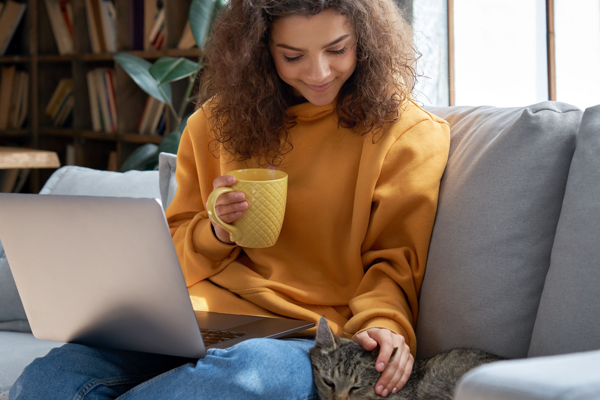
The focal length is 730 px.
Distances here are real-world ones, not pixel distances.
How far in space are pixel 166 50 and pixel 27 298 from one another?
229 centimetres

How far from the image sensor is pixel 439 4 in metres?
2.65

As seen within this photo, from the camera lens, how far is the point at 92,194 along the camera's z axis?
210 cm

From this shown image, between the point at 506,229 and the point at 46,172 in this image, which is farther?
the point at 46,172

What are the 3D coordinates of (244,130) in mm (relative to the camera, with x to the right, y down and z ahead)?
(-121, -151, 1593)

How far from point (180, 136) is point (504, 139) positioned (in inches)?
67.3

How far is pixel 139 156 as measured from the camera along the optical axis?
321cm

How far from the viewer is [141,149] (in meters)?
3.23

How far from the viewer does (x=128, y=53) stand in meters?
3.38

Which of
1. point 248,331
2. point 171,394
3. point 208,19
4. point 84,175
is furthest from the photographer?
point 208,19

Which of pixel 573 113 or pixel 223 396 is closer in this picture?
pixel 223 396

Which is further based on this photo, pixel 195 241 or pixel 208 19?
pixel 208 19

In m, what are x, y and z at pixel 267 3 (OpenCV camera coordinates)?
(-0.07, -0.40, 1.47)

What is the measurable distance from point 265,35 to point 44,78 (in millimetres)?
3205

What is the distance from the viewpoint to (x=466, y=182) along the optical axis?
1428 mm

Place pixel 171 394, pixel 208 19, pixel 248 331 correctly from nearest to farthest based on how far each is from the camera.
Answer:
1. pixel 171 394
2. pixel 248 331
3. pixel 208 19

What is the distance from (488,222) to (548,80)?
4.00ft

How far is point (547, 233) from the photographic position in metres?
1.34

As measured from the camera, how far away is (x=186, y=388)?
1146 mm

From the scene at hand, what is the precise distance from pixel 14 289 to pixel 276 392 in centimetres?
99

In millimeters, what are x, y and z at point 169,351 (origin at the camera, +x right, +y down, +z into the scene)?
(-207, 240, 1161)

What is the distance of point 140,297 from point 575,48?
1801mm

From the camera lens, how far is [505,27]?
2.52m
